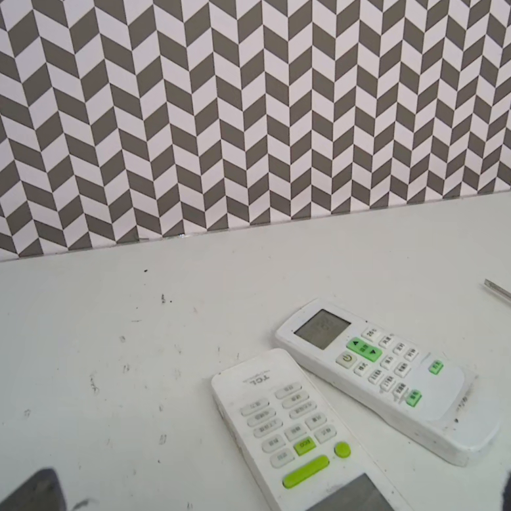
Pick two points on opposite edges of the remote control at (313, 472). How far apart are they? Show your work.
Actual size ≈ 5.7 cm
Edges: (266, 499), (361, 446)
Size in pixels = √((361 - 266)² + (499 - 446)²) = 109 px
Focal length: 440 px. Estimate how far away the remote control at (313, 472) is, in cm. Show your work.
Depth = focal length · actual size / size in pixels = 440 · 5.7 / 109 = 23.0 cm
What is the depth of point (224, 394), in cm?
27.6
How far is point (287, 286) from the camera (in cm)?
38.7
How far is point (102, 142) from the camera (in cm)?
44.5
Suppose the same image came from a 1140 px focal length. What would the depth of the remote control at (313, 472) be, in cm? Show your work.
Depth = focal length · actual size / size in pixels = 1140 · 5.7 / 109 = 59.6 cm
